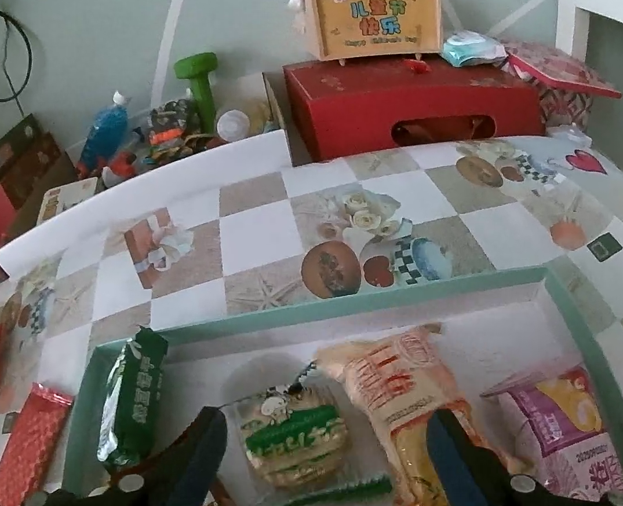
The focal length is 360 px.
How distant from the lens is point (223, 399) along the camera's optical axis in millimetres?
184

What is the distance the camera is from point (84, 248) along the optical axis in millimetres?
315

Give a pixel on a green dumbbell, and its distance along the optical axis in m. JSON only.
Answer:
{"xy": [197, 82], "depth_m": 0.520}

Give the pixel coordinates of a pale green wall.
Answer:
(97, 7)

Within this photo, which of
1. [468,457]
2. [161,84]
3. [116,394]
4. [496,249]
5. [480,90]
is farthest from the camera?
[161,84]

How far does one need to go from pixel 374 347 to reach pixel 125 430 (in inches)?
4.93

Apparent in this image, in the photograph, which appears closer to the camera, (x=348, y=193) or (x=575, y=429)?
(x=575, y=429)

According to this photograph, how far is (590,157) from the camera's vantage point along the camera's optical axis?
1.023 feet

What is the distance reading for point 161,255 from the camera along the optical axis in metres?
0.28

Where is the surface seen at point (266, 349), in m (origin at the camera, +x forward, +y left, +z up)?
(0.203, 0.027, -0.056)

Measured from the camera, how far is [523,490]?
5.8cm

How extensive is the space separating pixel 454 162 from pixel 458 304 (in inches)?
6.98

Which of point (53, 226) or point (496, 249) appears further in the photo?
point (53, 226)

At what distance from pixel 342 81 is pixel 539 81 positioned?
0.994 feet

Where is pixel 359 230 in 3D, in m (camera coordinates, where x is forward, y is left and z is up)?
(0.266, -0.035, 0.018)

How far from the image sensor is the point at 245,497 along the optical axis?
0.463ft

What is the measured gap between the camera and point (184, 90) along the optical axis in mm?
567

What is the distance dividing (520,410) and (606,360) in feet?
0.20

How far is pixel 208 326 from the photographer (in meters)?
0.19
